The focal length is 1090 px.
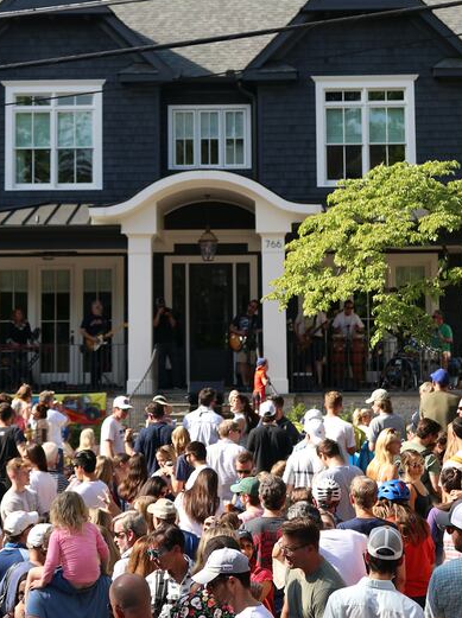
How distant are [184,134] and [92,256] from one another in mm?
3410

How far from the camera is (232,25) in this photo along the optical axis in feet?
84.0

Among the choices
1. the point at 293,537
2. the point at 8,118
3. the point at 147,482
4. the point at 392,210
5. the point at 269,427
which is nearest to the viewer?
the point at 293,537

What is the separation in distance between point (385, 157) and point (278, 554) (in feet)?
57.8

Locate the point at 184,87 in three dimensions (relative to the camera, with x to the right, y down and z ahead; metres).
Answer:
(-1.02, -4.91, 23.81)

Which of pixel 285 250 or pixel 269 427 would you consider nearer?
pixel 269 427

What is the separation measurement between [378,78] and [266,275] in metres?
5.40

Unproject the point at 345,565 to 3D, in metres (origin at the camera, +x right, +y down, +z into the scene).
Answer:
(0.68, 1.54, 6.63)

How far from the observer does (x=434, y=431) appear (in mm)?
10203

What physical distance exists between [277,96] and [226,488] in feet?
46.3

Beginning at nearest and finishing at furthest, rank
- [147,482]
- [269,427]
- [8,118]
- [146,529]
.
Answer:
[146,529] → [147,482] → [269,427] → [8,118]

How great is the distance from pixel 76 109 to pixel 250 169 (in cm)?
401

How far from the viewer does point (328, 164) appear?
23.4 meters

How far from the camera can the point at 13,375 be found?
72.9ft

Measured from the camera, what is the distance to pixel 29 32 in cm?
2354

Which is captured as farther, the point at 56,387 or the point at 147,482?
the point at 56,387

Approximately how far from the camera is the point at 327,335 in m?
21.9

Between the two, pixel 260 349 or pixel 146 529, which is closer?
pixel 146 529

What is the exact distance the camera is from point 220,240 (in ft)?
77.3

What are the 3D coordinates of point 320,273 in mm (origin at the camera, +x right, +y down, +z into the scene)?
(1663, -669, 20389)

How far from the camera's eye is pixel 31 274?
24.2 meters

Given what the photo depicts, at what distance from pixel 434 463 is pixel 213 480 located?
265cm

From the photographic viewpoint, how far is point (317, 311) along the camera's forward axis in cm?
1990
